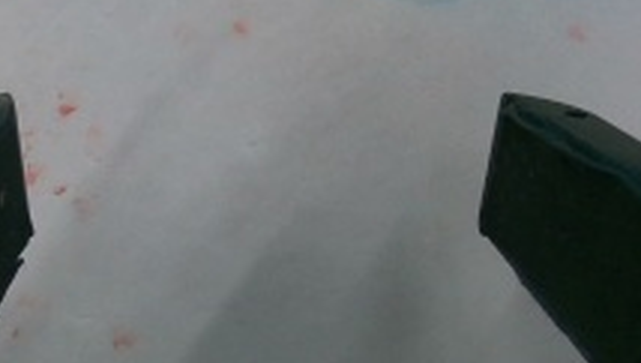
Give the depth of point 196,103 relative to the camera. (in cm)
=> 14.6 cm
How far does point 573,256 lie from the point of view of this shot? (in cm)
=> 9.0 cm
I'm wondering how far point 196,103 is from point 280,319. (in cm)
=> 5.3 cm
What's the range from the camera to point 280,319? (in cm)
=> 12.5 cm
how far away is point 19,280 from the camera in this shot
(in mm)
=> 135 mm
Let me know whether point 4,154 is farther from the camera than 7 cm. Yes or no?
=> Yes
